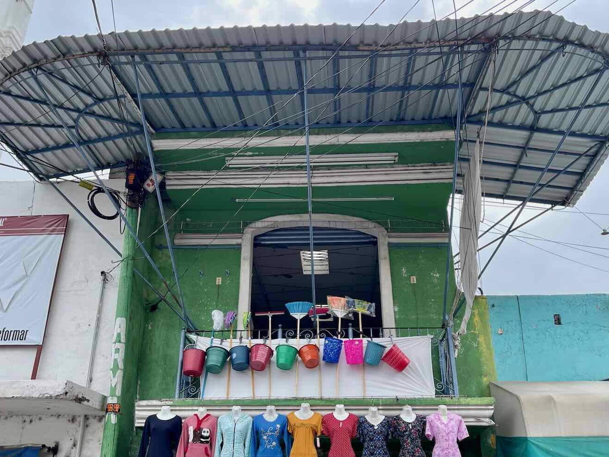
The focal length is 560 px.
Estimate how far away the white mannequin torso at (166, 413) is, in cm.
757.8
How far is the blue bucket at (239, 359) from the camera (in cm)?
823.4
